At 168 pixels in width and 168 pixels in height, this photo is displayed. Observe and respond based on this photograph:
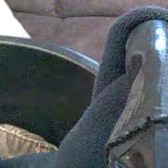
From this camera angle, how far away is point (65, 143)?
13.4cm

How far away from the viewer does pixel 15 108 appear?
0.349 m

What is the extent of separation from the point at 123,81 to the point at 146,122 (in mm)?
49

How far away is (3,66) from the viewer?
0.325 meters

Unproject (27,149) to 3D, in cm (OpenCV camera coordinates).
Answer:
(-5.1, 6.1, 34.5)

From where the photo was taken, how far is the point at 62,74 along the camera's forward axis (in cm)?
29.9

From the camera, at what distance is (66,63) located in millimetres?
288

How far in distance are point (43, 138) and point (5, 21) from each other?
0.387 meters

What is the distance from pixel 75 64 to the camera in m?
0.281

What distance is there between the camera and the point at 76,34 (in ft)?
2.615

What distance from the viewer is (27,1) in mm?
900

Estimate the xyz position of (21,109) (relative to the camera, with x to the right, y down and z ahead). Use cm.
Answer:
(-5.7, 2.3, 34.8)

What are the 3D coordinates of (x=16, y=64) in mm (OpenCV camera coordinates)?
(-57, -17, 320)

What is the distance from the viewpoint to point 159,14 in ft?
0.303
